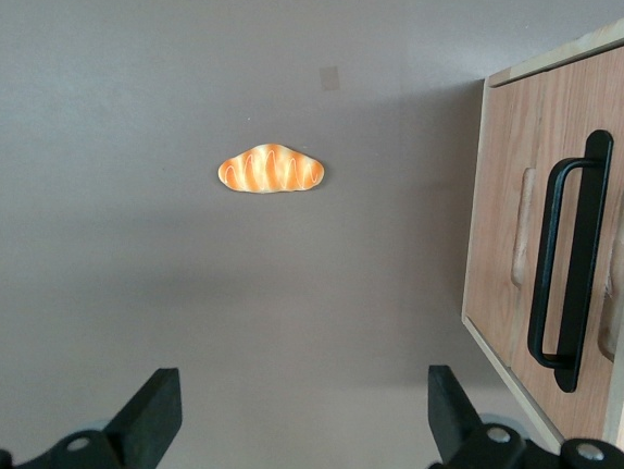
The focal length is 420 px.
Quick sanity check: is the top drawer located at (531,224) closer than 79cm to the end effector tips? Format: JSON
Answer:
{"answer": true}
